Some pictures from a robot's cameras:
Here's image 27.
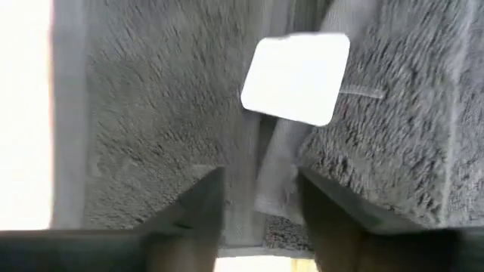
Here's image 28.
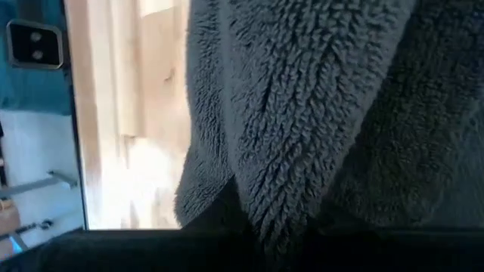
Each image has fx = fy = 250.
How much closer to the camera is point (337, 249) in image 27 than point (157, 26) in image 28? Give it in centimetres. 11.8 cm.
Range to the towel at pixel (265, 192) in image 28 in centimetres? 6.8 cm.
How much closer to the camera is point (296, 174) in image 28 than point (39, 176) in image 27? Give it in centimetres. 6.3 cm.
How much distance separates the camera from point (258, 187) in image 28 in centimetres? 7.0 cm.
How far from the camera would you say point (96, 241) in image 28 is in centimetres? 3.4 cm.
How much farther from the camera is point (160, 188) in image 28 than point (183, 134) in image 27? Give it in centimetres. 9.5 cm.
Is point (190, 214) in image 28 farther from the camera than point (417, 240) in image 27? Yes.
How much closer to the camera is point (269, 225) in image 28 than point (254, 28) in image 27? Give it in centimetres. 5.0 cm.
